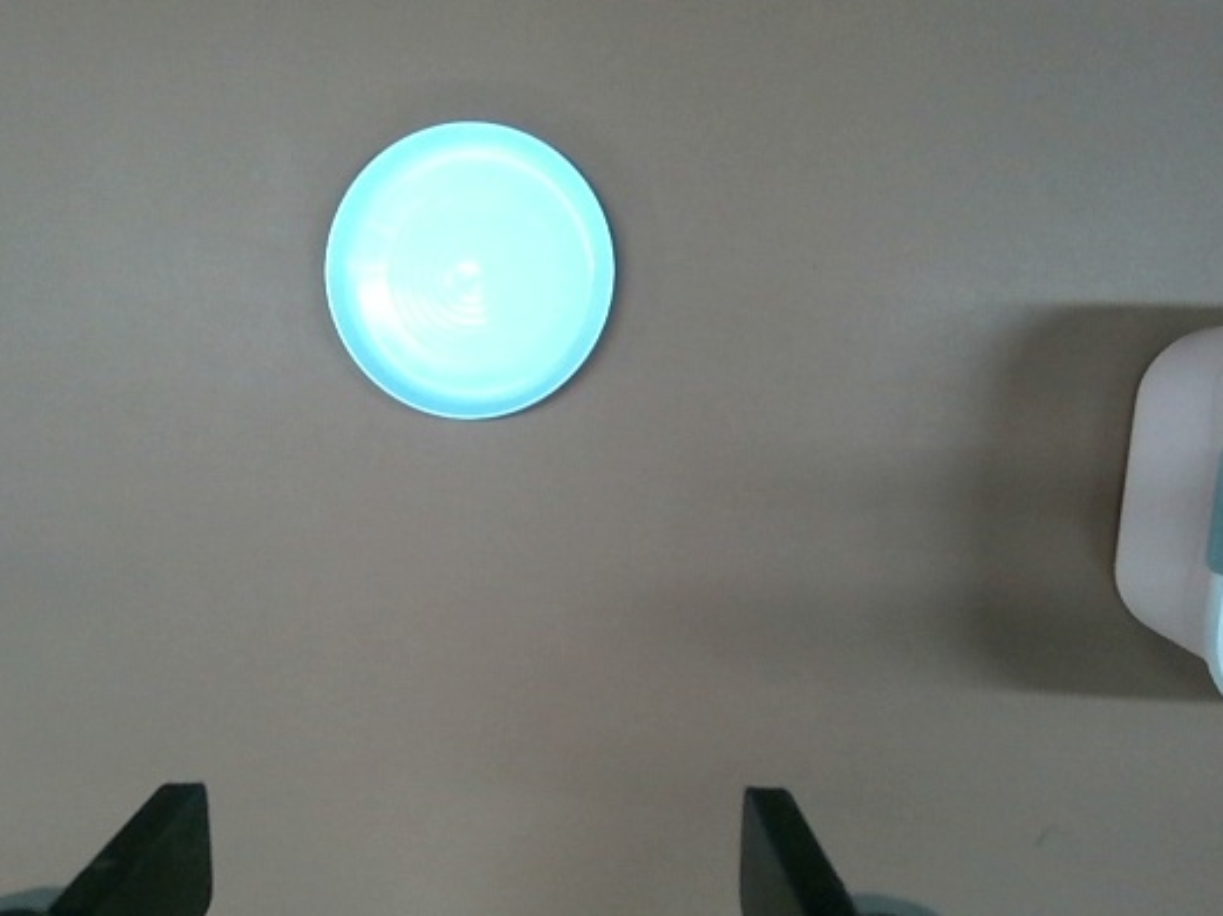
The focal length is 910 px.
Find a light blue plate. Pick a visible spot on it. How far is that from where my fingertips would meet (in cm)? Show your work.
Where the fingertips would meet: pixel (475, 838), depth: about 16.4 cm
Light blue plate: pixel (469, 243), depth: about 58.4 cm
Ahead = object depth - fingertip depth = 58.4 - 16.4 = 42.0 cm
Right of the fingertips: about -3.0 cm
Down from the fingertips: about -22.6 cm
Straight-line distance = sqrt(ahead^2 + right^2 + down^2) = sqrt(42.0^2 + (-3.0)^2 + (-22.6)^2) = 47.8 cm
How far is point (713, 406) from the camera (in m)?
0.594
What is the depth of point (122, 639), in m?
0.641
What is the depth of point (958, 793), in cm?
62.1
